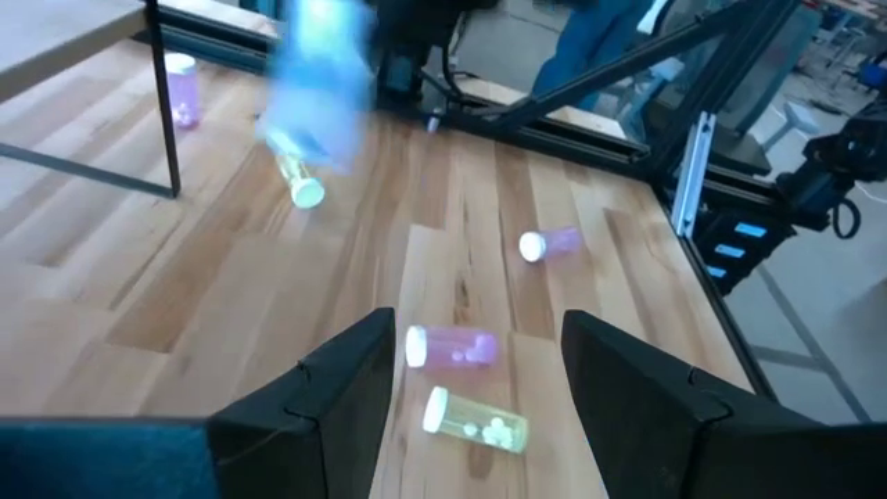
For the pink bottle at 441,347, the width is 28 millimetres.
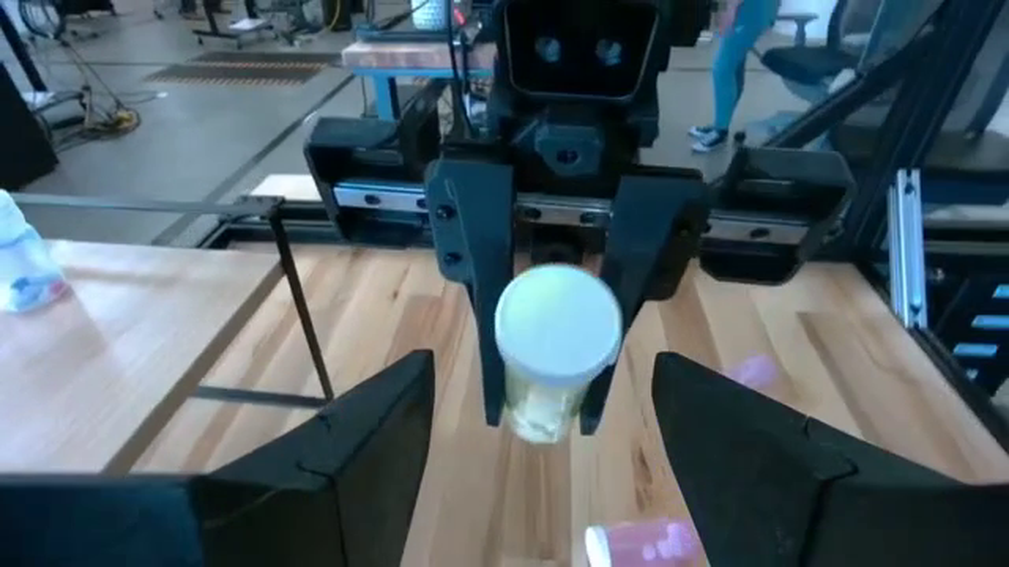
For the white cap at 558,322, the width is 26 millimetres.
